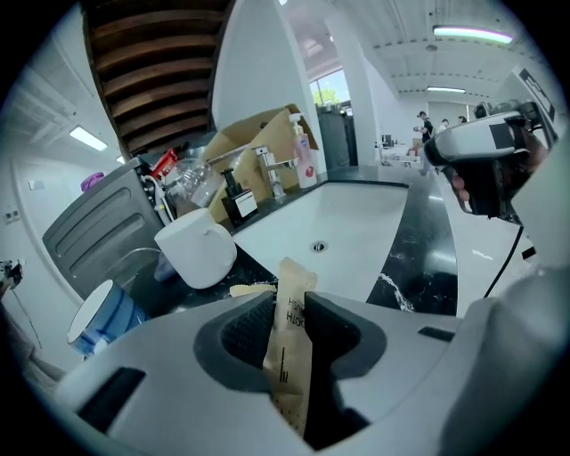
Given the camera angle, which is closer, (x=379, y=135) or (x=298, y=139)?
(x=298, y=139)

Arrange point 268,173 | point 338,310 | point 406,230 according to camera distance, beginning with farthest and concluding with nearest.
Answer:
point 268,173 → point 406,230 → point 338,310

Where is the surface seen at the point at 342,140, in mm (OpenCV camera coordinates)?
(586, -900, 1219)

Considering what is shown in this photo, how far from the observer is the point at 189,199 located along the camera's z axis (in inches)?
18.68

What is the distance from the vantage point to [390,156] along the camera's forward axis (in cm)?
103.1

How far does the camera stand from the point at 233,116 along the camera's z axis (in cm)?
133.3

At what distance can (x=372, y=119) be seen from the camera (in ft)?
3.436

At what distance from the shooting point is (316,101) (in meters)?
0.868

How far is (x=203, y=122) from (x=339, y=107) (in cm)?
187.3

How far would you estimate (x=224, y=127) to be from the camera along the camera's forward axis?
0.656 m

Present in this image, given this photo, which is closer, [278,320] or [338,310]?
[338,310]

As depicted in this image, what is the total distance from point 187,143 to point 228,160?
99.9 cm

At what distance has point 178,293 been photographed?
16.5cm

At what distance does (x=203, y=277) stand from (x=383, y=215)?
434mm

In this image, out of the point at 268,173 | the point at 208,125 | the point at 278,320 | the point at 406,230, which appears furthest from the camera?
the point at 208,125

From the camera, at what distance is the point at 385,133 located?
9.038 feet

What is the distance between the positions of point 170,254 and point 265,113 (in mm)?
603

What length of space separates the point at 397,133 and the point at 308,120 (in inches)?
144.64

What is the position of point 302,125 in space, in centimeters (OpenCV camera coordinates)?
(5.9, -38.4, 44.2)

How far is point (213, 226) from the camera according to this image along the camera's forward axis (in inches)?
5.64

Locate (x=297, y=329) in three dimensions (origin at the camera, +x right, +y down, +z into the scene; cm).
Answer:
(0.9, 8.9, 9.8)

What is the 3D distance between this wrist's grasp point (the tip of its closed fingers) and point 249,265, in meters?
0.103

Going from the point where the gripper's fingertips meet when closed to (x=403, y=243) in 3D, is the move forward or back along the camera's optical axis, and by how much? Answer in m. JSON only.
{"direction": "forward", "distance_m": 0.039}

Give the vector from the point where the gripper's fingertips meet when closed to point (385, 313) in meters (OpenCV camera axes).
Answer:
(0.048, -0.003, -0.052)

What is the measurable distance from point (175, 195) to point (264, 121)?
487mm

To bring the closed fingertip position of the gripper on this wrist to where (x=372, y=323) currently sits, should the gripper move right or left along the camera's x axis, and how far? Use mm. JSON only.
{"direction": "right", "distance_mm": 36}
